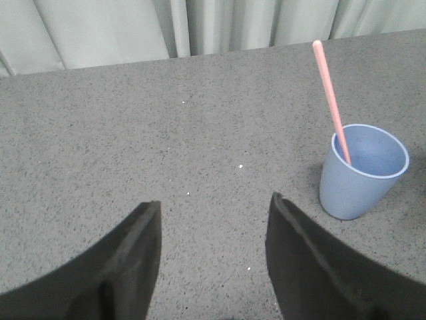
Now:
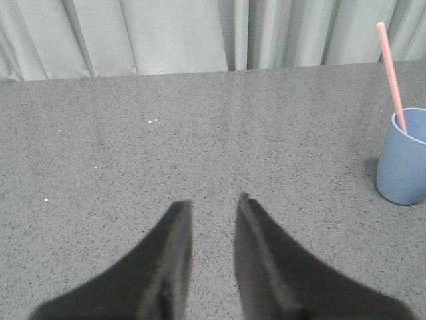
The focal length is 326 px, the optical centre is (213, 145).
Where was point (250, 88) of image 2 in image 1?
[193, 81]
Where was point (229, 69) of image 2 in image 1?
[171, 56]
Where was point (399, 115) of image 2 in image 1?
[339, 135]
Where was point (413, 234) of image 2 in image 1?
hidden
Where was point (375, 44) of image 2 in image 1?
[324, 21]
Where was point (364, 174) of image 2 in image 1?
[308, 184]
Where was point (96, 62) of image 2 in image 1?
[11, 59]
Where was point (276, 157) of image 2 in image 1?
[219, 170]
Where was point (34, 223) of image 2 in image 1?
out of view
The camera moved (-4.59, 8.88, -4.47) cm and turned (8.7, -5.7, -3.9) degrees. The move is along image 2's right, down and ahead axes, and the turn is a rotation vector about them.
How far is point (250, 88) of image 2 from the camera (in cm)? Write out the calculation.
Same point in image 1: (193, 81)
Lens distortion: small
With the camera's turn undone = (193, 81) rotated by (-8.7, 5.7, 3.9) degrees = (228, 131)
Shift in y = 131 - 88 = 43 px
Pixels from centre = 131 - 145 = -14 px
Depth = (focal length × move down - pixels from centre × move ahead) / shift = (326 × 8.88 - (-14) × (-4.47)) / 43 = (2894.88 - 62.58) / 43 = 2832.3 / 43 = 65.9 cm
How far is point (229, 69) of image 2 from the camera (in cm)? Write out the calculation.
Same point in image 1: (171, 56)
Lens distortion: small
With the camera's turn undone = (171, 56) rotated by (-8.7, 5.7, 3.9) degrees = (209, 106)
Shift in y = 106 - 69 = 37 px
Pixels from centre = 106 - 145 = -39 px
Depth = (focal length × move down - pixels from centre × move ahead) / shift = (326 × 8.88 - (-39) × (-4.47)) / 37 = (2894.88 - 174.33) / 37 = 2720.55 / 37 = 73.5 cm
